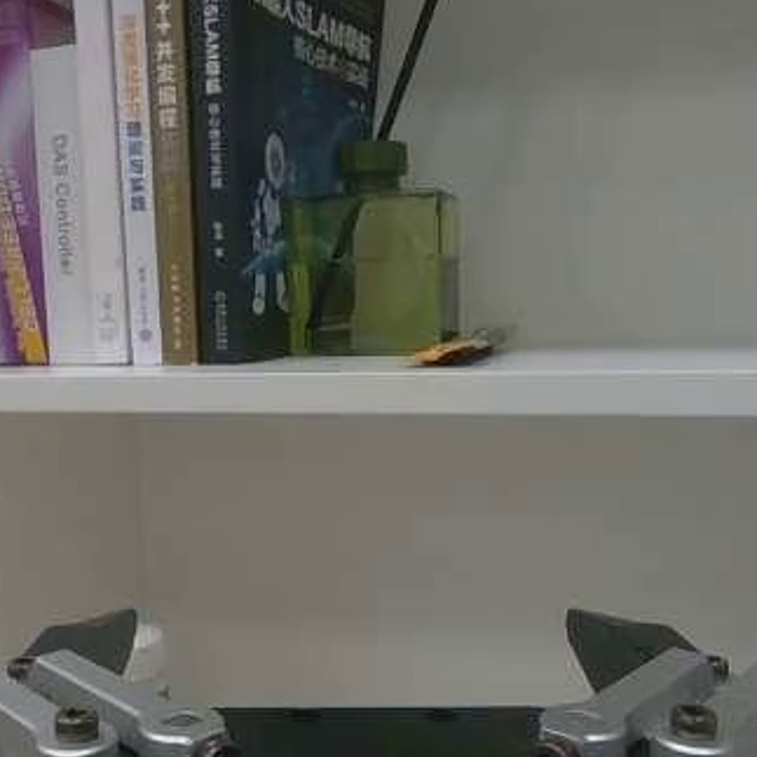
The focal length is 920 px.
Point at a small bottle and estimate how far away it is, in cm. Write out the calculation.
Position in the image: (373, 251)
Endpoints: (290, 250), (458, 244)
Apparent span = √((458 - 290)² + (250 - 244)²) = 168 px
Actual span ≈ 9.5 cm
Distance = focal length · actual span / apparent span = 920 · 9.5 / 168 = 52.0 cm
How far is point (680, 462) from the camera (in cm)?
59.4
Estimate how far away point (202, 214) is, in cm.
46.8
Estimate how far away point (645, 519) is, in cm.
60.5
